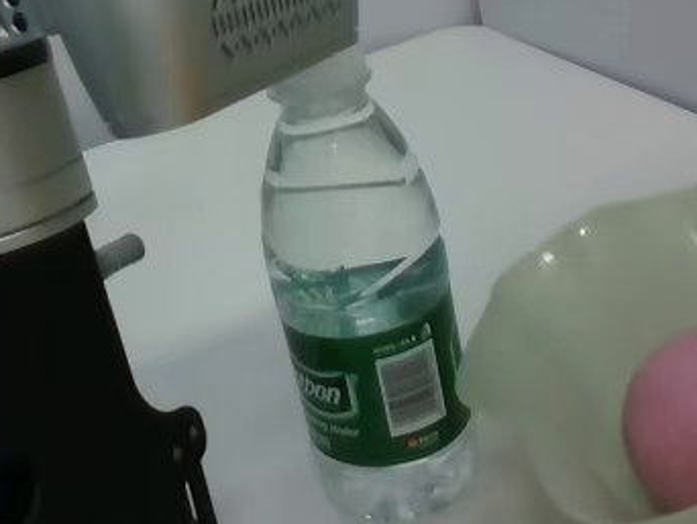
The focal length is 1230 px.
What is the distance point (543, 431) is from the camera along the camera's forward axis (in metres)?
0.406

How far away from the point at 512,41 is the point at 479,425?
1.403 feet

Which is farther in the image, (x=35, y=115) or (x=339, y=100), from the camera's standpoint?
(x=339, y=100)

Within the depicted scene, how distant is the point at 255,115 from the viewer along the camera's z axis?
81.9 cm

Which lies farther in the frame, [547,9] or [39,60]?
[547,9]

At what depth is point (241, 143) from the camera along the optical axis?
780 millimetres

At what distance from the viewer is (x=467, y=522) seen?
43.5cm

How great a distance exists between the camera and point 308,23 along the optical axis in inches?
12.91

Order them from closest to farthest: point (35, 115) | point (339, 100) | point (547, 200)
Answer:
point (35, 115)
point (339, 100)
point (547, 200)

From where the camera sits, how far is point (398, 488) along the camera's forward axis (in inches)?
16.91

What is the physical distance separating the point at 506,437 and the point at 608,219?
0.093 meters

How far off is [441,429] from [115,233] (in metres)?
0.328

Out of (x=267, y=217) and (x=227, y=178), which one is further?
(x=227, y=178)

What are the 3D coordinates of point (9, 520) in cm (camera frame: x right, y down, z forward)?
(-8.5, 6.5, 30.6)

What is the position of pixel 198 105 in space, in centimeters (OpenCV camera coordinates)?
(-3.6, -3.8, 29.8)

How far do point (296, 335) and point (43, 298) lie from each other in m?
0.130

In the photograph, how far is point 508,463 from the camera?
1.507ft

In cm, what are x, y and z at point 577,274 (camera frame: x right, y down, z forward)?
(8.6, 0.4, 47.6)

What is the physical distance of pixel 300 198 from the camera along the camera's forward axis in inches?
15.31

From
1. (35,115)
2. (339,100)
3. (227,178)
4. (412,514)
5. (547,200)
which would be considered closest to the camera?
(35,115)

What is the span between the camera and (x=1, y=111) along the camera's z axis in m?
0.285

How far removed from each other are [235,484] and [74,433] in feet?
0.572

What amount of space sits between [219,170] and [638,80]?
25.3 centimetres
